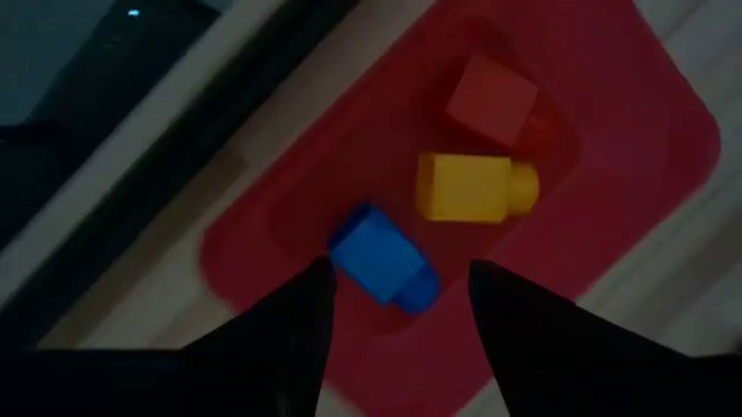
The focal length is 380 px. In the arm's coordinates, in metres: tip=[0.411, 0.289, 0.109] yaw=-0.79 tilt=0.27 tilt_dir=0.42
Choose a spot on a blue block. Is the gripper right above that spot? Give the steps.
Blue block: at (375, 254)
Where the gripper would land: (382, 240)
Offset right in the image ≈ -0.004 m
Offset up in the image ≈ -0.006 m
Image right, in the arm's axes = (cos(yaw), sin(yaw)) = (cos(-0.79), sin(-0.79)) = (0.704, -0.710)
Image up, in the arm's axes = (-sin(yaw), cos(yaw)) = (0.710, 0.704)
Move = offset right × image right + offset up × image up = -0.004 × (0.704, -0.710) + (-0.006) × (0.710, 0.704) = (-0.007, -0.001) m
Goal = tip + move = (0.411, 0.289) + (-0.007, -0.001) = (0.404, 0.288) m
Distance to move = √((-0.007)² + (-0.001)²) = 0.007 m
Lined up (within 0.02 m)? 0.007 < 0.02, so yes
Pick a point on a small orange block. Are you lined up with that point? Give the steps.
Small orange block: at (490, 104)
Where the gripper would land: (382, 240)
Offset right in the image ≈ 0.049 m
Offset up in the image ≈ 0.061 m
Image right, in the arm's axes = (cos(yaw), sin(yaw)) = (cos(-0.79), sin(-0.79)) = (0.704, -0.710)
Image up, in the arm's axes = (-sin(yaw), cos(yaw)) = (0.710, 0.704)
Move = offset right × image right + offset up × image up = 0.049 × (0.704, -0.710) + 0.061 × (0.710, 0.704) = (0.078, 0.008) m
Goal = tip + move = (0.411, 0.289) + (0.078, 0.008) = (0.489, 0.297) m
Distance to move = √(0.078² + 0.008²) = 0.078 m
Lined up (within 0.02 m)? 0.078 ≥ 0.02, so no
